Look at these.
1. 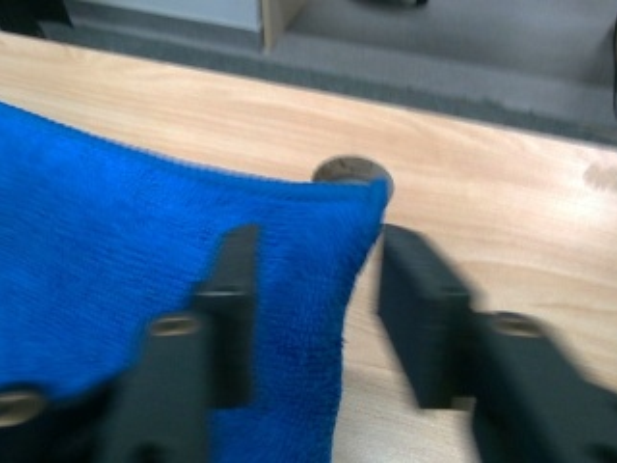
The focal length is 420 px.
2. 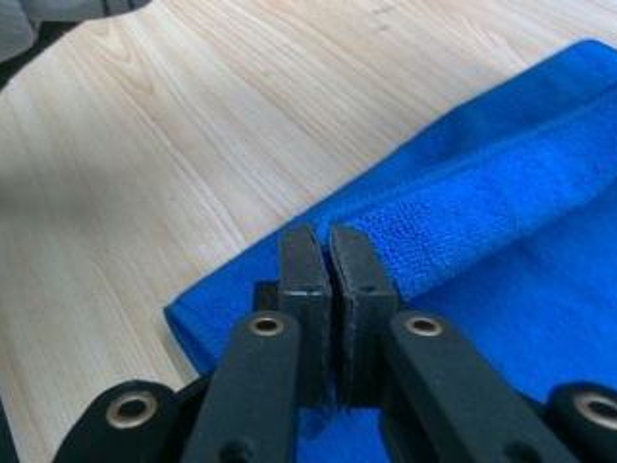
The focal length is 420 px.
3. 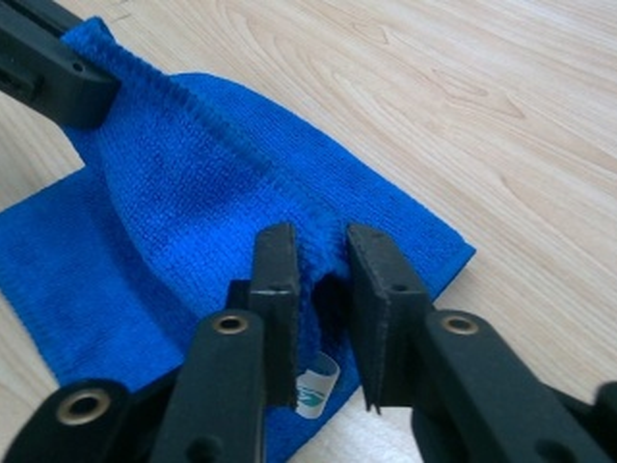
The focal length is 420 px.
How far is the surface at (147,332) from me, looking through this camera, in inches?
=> 5.9 in
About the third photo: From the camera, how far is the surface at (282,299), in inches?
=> 2.8 in
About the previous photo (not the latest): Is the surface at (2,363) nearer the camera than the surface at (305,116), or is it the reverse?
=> The surface at (2,363)
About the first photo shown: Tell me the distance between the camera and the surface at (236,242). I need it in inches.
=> 3.5 in
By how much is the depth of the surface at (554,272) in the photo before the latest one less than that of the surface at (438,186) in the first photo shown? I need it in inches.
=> 2.6 in
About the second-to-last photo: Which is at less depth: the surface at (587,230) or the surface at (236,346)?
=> The surface at (236,346)
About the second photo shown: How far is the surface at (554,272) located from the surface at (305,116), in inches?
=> 6.1 in
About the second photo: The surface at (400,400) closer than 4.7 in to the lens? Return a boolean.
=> True
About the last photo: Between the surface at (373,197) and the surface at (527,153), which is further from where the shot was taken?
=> The surface at (527,153)
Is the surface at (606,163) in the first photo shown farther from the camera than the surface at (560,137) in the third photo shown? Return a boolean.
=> True
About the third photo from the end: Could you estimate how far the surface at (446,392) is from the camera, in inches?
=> 3.0 in
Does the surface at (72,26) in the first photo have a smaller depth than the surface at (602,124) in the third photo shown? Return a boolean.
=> False
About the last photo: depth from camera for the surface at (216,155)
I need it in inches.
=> 5.0 in
